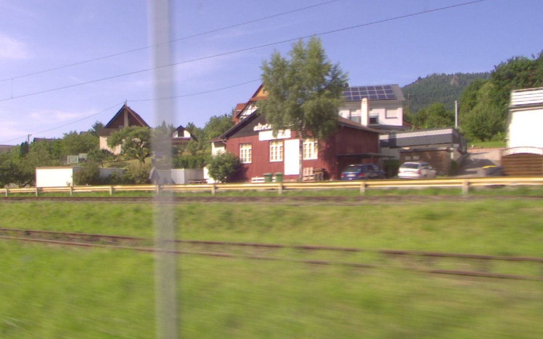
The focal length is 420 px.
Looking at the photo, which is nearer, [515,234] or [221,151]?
[515,234]

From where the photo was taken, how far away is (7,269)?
607cm

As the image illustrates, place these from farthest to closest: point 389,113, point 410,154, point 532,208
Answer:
point 389,113
point 410,154
point 532,208

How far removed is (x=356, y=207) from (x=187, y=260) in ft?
21.4

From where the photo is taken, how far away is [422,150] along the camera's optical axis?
37206 mm

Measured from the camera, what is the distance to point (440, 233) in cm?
949

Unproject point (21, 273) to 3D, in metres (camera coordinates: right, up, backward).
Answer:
(-3.59, -1.43, -5.68)

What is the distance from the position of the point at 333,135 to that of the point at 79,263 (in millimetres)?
30618

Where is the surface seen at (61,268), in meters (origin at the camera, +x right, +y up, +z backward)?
(-3.33, -1.51, -6.30)

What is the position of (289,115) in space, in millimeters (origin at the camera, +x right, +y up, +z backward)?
(1243, 3826, -31491)

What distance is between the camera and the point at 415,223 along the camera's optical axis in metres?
10.2

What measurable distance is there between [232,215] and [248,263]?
6.94 metres

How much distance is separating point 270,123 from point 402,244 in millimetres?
25230

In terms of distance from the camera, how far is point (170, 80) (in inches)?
116

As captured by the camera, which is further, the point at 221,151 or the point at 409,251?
the point at 221,151

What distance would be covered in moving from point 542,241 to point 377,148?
34.2 meters

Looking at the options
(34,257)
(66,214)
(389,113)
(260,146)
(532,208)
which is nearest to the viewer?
(34,257)

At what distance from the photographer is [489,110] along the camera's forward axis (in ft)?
236

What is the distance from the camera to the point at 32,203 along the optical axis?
56.5 ft

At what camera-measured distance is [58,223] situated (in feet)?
45.0

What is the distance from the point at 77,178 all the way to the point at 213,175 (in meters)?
13.1

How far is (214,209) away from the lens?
13.2 m

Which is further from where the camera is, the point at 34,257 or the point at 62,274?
the point at 34,257
